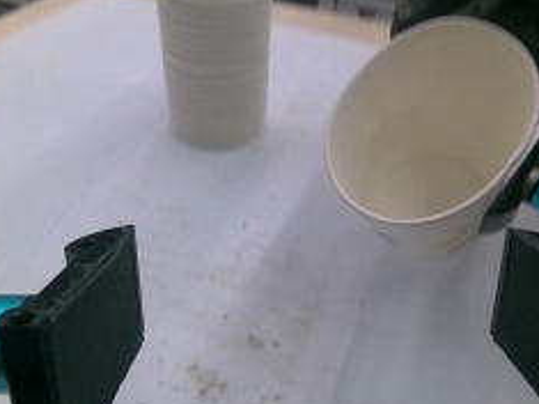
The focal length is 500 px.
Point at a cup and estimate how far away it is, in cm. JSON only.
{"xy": [214, 8], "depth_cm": 28.7}
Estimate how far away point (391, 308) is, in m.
0.260
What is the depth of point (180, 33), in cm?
30.2
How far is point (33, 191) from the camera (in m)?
0.309
